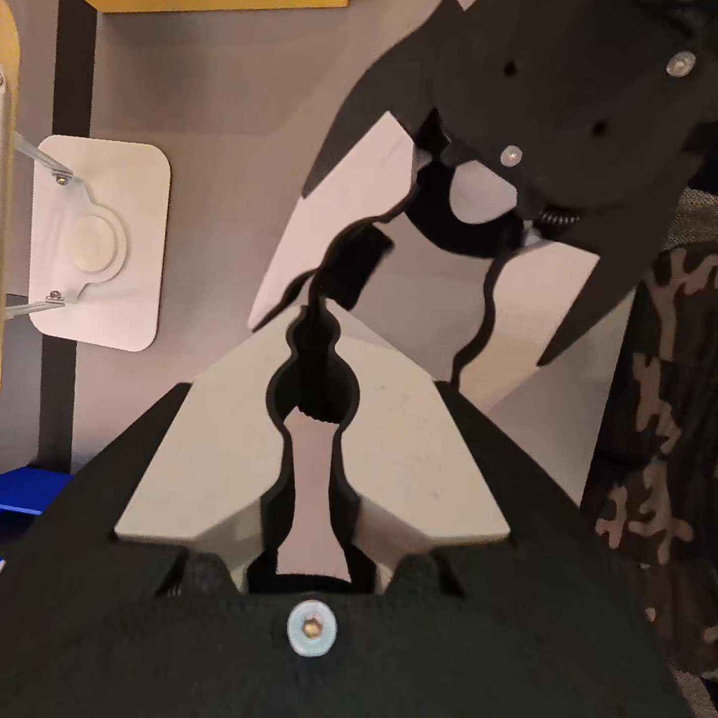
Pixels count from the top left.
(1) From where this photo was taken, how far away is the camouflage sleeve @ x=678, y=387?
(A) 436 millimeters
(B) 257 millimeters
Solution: A
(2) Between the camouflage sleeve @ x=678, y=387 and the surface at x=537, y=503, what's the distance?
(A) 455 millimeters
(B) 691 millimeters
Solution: A
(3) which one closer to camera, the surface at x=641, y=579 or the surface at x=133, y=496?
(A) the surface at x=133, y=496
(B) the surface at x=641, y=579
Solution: A
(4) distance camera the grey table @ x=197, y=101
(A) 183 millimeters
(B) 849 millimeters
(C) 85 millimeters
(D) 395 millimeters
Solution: D
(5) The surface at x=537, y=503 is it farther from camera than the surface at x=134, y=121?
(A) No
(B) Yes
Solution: A
